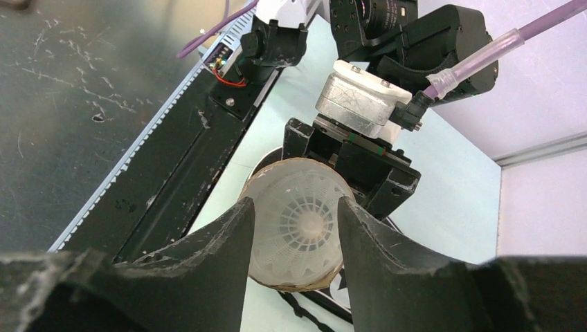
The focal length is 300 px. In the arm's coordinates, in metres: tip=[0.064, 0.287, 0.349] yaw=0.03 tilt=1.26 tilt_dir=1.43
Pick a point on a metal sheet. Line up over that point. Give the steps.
Metal sheet: pixel (91, 67)
Going straight down, the gripper lands at: (288, 204)
Offset right in the image ~ -0.171 m
Offset up in the image ~ 0.251 m
Image right, in the arm's axes = (cos(yaw), sin(yaw)) = (cos(0.03), sin(0.03)) = (1.000, 0.030)
Image up, in the arm's axes = (-sin(yaw), cos(yaw)) = (-0.030, 1.000)
Move = offset right * image right + offset up * image up = -0.171 * (1.000, 0.030) + 0.251 * (-0.030, 1.000) = (-0.179, 0.246) m
New position = tip + move = (0.064, 0.287) + (-0.179, 0.246) = (-0.115, 0.533) m
Length of the move = sqrt((-0.179)**2 + 0.246**2) = 0.304 m
Lined up already (within 0.02 m)? 0.304 >= 0.02, so no
